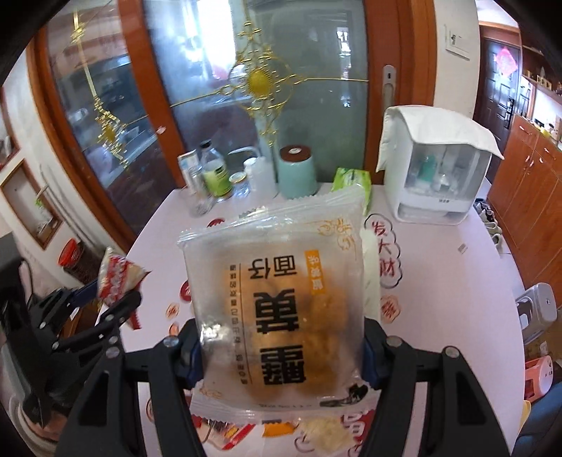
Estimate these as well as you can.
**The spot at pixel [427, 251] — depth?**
Roughly 0.444 metres from the viewpoint.

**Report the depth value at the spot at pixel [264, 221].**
0.096 metres or so.

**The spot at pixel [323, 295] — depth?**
It's 0.082 metres away.

